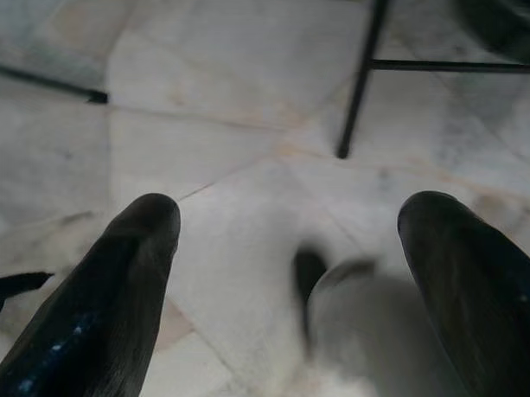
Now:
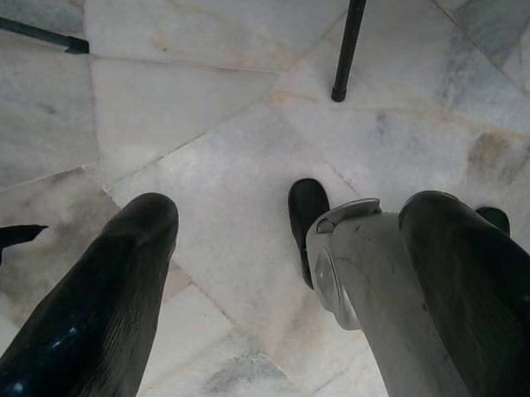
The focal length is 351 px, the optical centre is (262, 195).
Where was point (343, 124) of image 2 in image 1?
[347, 180]
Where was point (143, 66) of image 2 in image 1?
[158, 117]
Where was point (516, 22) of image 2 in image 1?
[508, 92]
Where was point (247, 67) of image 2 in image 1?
[257, 122]
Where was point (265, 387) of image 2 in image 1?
out of view
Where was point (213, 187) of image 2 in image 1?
[219, 235]
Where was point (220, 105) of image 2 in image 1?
[229, 157]
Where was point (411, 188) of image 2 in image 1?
hidden
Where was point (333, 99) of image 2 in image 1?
[337, 155]
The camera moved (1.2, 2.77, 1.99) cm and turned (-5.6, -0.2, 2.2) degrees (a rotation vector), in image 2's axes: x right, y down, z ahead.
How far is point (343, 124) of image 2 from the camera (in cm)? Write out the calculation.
Same point in image 1: (347, 180)
Lens distortion: small
With the camera's turn undone = (347, 180) rotated by (5.6, 0.2, -2.2) degrees = (348, 142)
Shift in y = 142 − 124 = 18 px
Pixels from centre = 142 − 195 = -53 px
Depth = (focal length × move down − pixels from centre × move ahead) ÷ shift = (351 × 2.77 − (-53) × 1.99) ÷ 18 = (972.27 − (-105.47)) ÷ 18 = 1077.74 ÷ 18 = 59.9 cm
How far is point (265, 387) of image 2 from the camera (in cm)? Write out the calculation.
Same point in image 1: out of view, so can't triangulate
Depth by eye ≈ 61.9 cm
